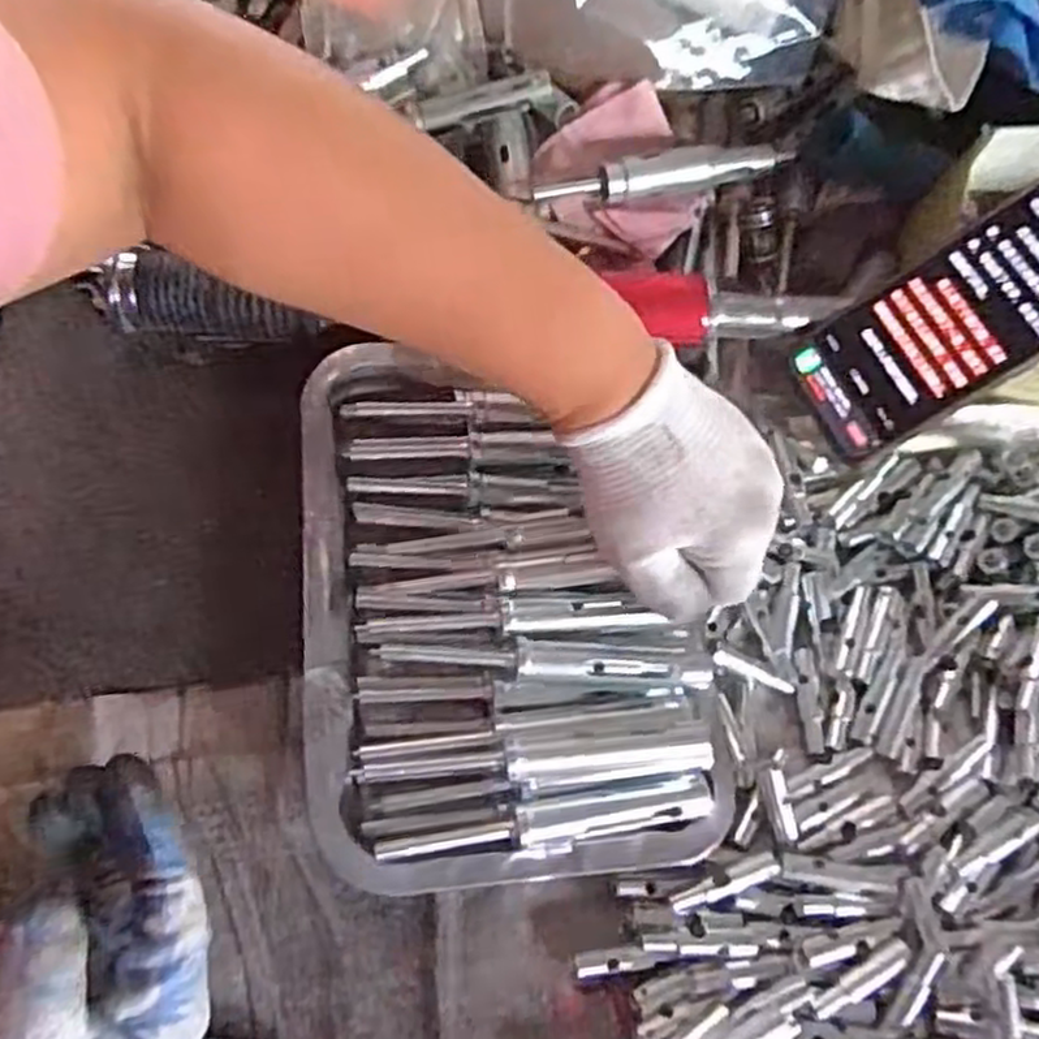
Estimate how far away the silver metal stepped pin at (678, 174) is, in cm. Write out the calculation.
Opposite edges: (529, 193), (795, 154)
Physical span ~ 14.9 cm
Span in pixels = sqrt((795 - 529)**2 + (193 - 154)**2) = 269 px
Focal length ~ 910 px
Distance = focal length * physical span / span in pixels = 910 * 14.9 / 269 = 50.4 cm
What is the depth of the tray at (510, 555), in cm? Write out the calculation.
Opposite edges: (392, 345), (392, 897)
Physical span ~ 25.2 cm
Span in pixels = 897 - 345 = 552 px
Distance = focal length * physical span / span in pixels = 910 * 25.2 / 552 = 41.5 cm
